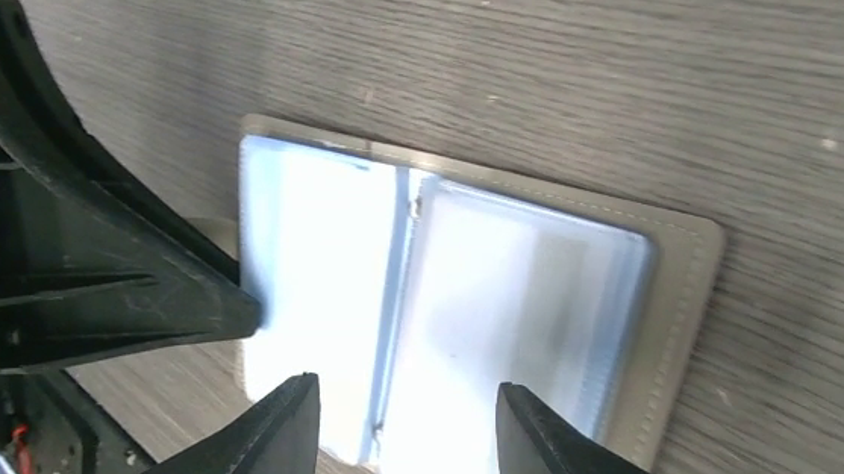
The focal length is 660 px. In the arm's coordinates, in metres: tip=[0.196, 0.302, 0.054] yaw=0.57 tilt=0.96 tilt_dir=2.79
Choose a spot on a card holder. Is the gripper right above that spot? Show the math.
Card holder: pixel (496, 291)
Spot straight below the gripper: (482, 372)
Offset right in the picture ≈ 0.004 m
Offset up in the picture ≈ 0.023 m
Picture right, in the arm's axes = (cos(yaw), sin(yaw)) = (cos(0.57), sin(0.57)) = (0.842, 0.540)
Picture up, in the arm's axes = (-sin(yaw), cos(yaw)) = (-0.540, 0.842)
Move = offset right × picture right + offset up × picture up = 0.004 × (0.842, 0.540) + 0.023 × (-0.540, 0.842) = (-0.009, 0.022) m
Target = tip + move = (0.196, 0.302) + (-0.009, 0.022) = (0.187, 0.324) m
Length of the move = √((-0.009)² + 0.022²) = 0.024 m
Lined up (within 0.02 m)? 0.024 ≥ 0.02, so no
